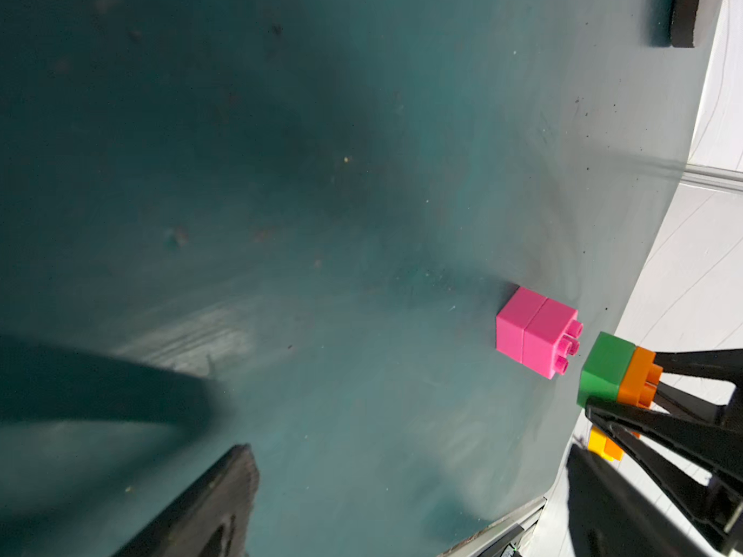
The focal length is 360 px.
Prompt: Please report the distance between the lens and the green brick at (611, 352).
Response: 20.3 centimetres.

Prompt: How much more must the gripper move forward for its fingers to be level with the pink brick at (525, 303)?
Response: 12.2 centimetres.

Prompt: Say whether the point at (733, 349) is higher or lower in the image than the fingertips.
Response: Higher.

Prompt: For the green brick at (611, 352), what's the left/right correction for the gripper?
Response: Right: 11.0 centimetres.

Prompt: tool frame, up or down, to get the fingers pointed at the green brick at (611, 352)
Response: Down.

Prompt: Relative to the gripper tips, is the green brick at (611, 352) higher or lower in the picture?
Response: Higher.

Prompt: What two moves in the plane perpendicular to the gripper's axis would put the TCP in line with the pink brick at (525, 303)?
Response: Right: 6.6 centimetres and down: 3.1 centimetres.

